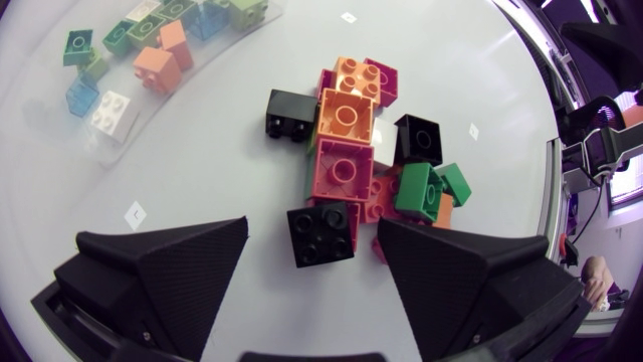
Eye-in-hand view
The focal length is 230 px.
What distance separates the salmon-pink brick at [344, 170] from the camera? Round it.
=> 0.13 meters
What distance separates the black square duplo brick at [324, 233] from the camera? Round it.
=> 0.11 meters
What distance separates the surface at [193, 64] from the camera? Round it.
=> 0.15 meters
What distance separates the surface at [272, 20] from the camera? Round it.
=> 0.19 meters
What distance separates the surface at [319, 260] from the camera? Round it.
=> 0.11 meters
